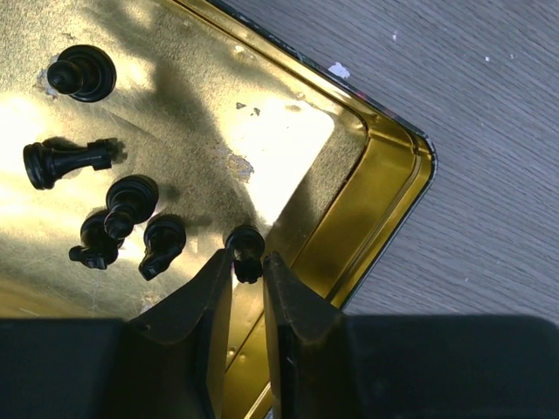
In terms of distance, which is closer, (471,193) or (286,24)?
(286,24)

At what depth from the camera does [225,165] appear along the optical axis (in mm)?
156

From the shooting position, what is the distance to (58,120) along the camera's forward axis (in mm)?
137

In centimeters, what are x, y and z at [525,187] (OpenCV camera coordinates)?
(12.2, -1.1, 19.6)

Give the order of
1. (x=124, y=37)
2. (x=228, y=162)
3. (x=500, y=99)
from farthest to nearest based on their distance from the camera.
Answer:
(x=500, y=99) → (x=228, y=162) → (x=124, y=37)

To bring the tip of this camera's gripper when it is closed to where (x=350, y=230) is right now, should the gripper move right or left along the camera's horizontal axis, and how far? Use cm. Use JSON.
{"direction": "right", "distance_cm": 4.1}

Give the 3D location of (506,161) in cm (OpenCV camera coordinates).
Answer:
(10.9, -2.3, 18.9)

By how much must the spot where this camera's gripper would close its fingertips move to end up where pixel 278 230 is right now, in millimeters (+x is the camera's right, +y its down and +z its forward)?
(13, -10, 23)

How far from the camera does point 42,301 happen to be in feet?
0.524

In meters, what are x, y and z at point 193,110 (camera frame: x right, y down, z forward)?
(-0.034, -0.039, 0.146)

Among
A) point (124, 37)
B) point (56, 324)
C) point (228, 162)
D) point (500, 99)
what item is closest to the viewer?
point (56, 324)

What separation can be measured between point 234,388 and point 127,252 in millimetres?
84

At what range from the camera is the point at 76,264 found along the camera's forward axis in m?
0.157

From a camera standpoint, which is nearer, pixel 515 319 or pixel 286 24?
pixel 515 319

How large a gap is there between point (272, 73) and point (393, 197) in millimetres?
66

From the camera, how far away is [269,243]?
17.2 cm

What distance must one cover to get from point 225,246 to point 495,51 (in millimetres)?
144

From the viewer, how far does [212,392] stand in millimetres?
80

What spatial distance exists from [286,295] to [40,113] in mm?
115

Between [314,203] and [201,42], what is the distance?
81 mm

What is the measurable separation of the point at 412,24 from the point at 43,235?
175 millimetres

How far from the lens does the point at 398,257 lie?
19.5 cm

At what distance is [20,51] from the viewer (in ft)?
0.417

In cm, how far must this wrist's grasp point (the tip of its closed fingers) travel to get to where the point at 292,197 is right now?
3.6

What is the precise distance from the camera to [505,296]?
0.718 feet

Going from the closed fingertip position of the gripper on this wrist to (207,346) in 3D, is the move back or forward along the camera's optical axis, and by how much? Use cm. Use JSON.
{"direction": "back", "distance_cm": 7.5}
